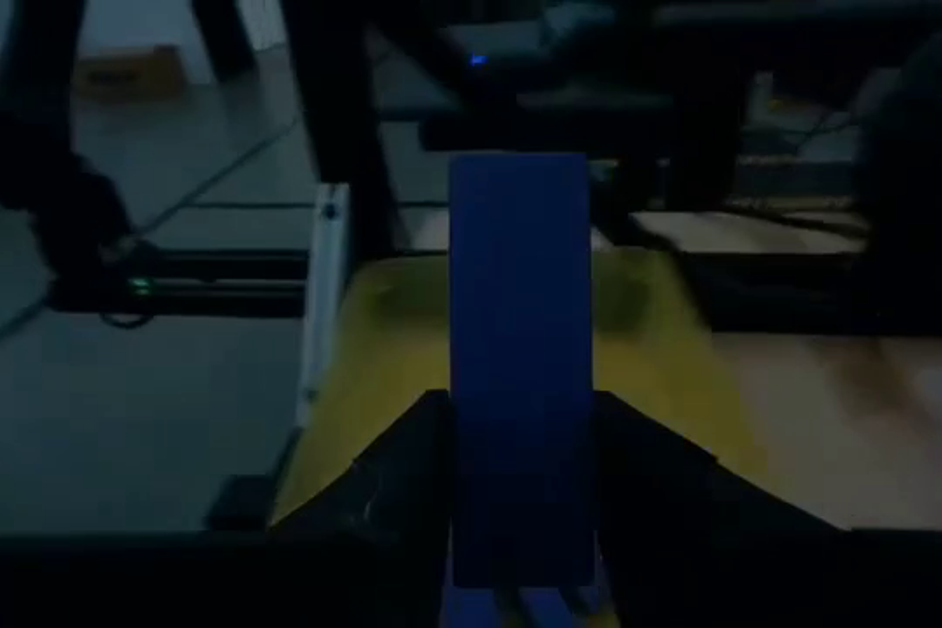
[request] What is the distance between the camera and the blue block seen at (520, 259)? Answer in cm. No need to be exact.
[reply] Roughly 9 centimeters from the viewpoint.
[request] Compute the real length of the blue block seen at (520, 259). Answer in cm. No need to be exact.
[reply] It comes to about 7 centimeters.
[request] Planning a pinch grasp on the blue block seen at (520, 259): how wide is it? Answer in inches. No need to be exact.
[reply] I'd put it at 1 inch.
